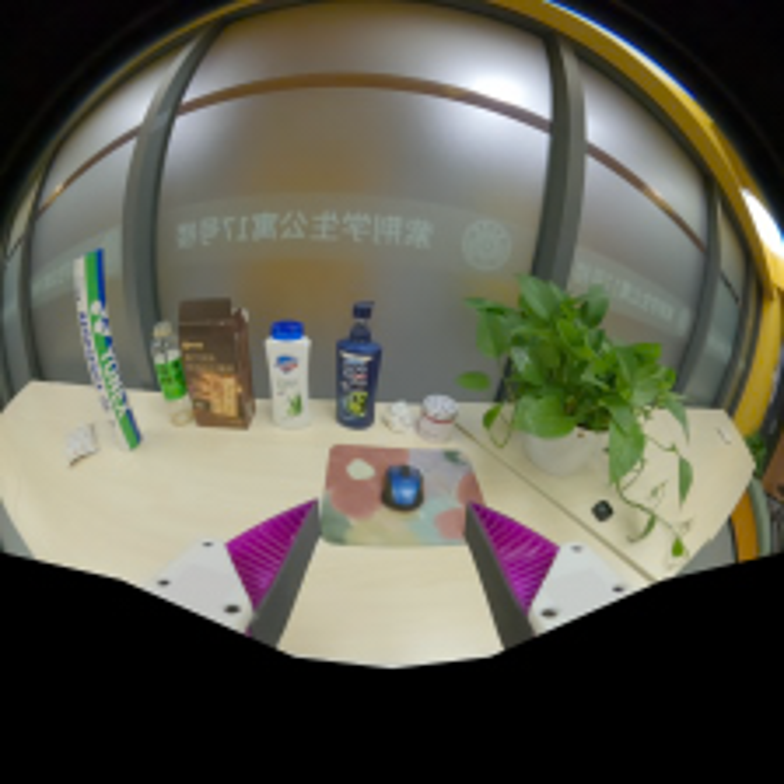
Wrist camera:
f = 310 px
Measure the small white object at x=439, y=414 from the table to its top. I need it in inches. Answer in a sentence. The small white object at x=439, y=414 stands 2.8 in high.
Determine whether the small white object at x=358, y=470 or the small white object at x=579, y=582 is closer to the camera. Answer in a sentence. Depth-wise, of the small white object at x=358, y=470 and the small white object at x=579, y=582, the nearer is the small white object at x=579, y=582.
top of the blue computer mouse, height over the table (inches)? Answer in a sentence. Measured up from the table, the highest point of the blue computer mouse is at 1.6 in.
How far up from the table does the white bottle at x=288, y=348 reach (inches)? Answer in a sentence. The white bottle at x=288, y=348 rises 7.8 in from the table.
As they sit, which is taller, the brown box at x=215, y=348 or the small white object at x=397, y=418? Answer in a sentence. Of the brown box at x=215, y=348 and the small white object at x=397, y=418, the brown box is taller.
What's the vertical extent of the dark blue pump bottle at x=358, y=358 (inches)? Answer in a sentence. In this pose, the height of the dark blue pump bottle at x=358, y=358 is 9.0 in.
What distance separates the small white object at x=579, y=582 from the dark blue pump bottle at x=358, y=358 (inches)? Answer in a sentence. Taking depth into account, the small white object at x=579, y=582 and the dark blue pump bottle at x=358, y=358 are 18.8 in apart.
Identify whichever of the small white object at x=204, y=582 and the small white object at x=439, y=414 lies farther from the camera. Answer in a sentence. Between the small white object at x=204, y=582 and the small white object at x=439, y=414, the one lying at greater depth is the small white object at x=439, y=414.
